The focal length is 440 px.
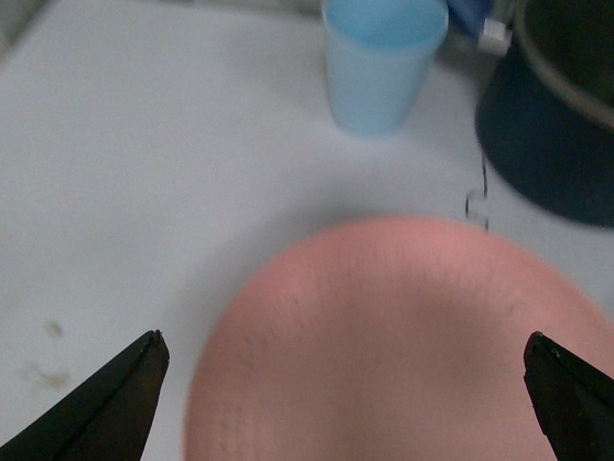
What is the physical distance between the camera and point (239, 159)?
12.67 inches

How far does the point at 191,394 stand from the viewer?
0.21 metres

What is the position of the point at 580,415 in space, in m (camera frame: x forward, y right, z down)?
(0.082, 0.051, 0.035)

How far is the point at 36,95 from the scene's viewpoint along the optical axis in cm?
35.3

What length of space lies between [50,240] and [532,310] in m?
0.30

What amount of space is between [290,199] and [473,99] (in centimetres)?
17.2

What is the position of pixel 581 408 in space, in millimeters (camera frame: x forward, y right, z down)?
(82, 51, 33)

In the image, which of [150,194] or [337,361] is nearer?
[337,361]

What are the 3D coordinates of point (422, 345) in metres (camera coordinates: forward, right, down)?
(0.249, 0.065, 0.065)

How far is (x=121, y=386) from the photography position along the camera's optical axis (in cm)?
7.8

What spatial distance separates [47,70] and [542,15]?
14.79 inches

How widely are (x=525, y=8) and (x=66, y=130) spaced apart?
326 millimetres

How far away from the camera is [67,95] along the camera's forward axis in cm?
35.3

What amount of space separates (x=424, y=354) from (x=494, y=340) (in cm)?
4.2

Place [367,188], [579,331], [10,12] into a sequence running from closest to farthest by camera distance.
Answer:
[579,331], [367,188], [10,12]

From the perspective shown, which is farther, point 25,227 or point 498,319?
point 25,227

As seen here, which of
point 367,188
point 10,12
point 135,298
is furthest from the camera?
point 10,12

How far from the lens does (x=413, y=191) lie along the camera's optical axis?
1.018 feet

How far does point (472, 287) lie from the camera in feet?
0.86

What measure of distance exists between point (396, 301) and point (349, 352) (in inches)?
1.66

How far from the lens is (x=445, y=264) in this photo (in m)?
0.26

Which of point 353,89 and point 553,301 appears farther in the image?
point 353,89

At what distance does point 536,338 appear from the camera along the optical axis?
9.8cm
